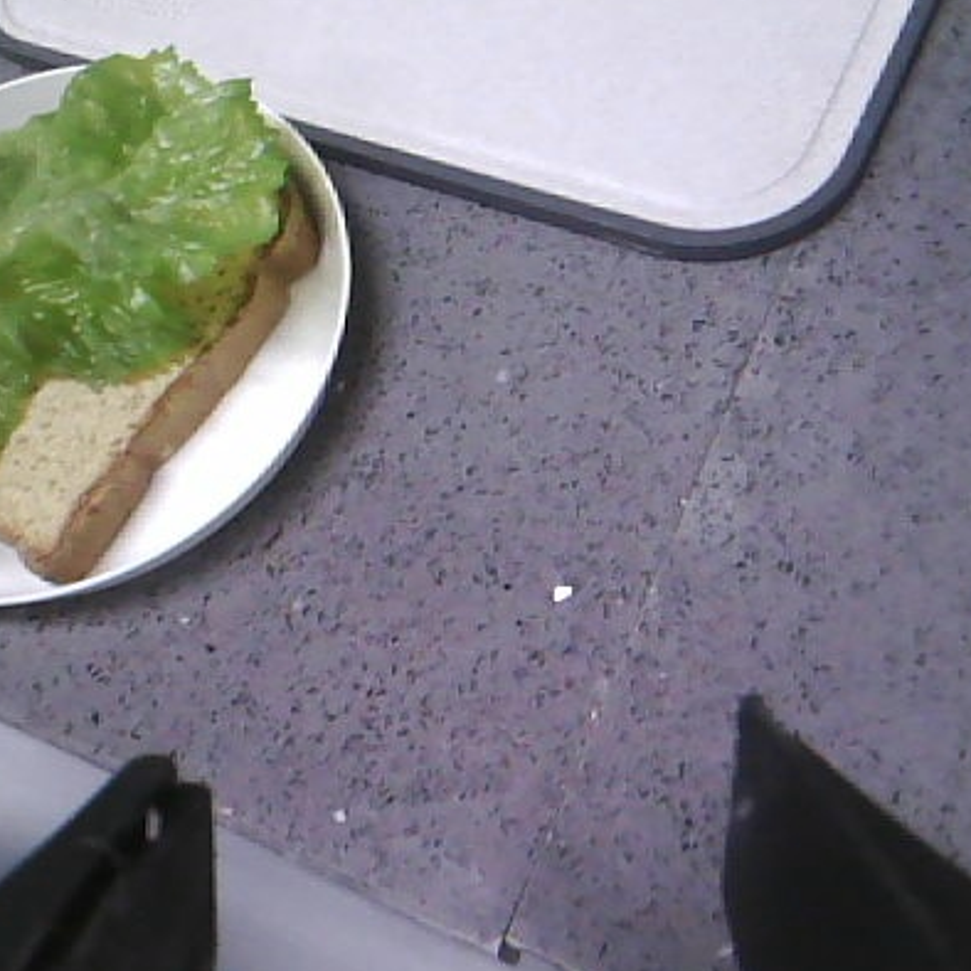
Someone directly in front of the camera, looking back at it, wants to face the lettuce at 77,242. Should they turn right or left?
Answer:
right
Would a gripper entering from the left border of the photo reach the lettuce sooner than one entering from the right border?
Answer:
yes
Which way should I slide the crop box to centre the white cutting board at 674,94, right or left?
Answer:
right
